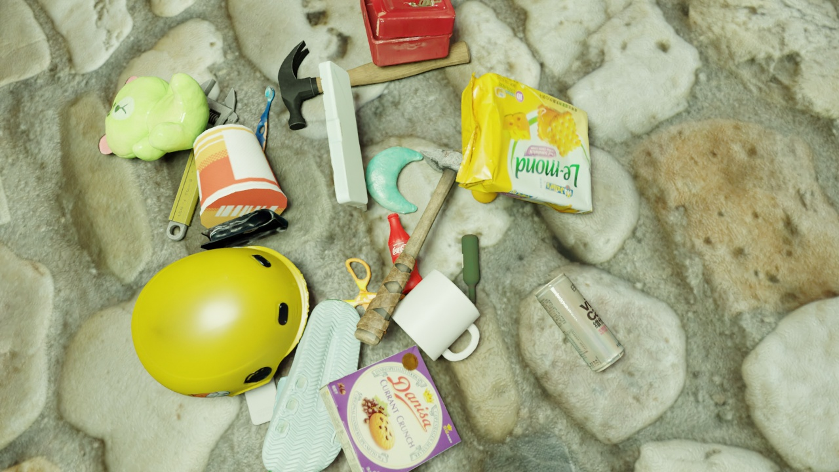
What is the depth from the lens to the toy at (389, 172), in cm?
92.0
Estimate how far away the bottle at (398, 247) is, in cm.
88.7
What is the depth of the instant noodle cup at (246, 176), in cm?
89.4
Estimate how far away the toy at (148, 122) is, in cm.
92.3
